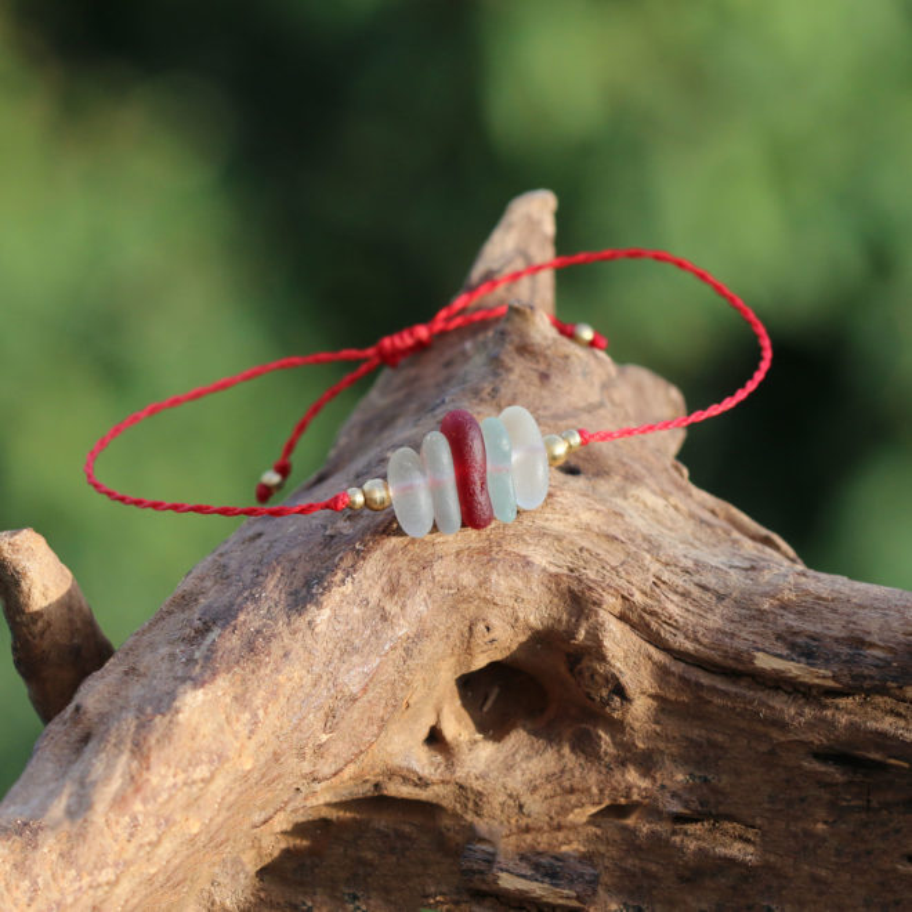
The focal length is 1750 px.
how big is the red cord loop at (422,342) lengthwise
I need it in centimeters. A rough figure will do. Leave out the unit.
8
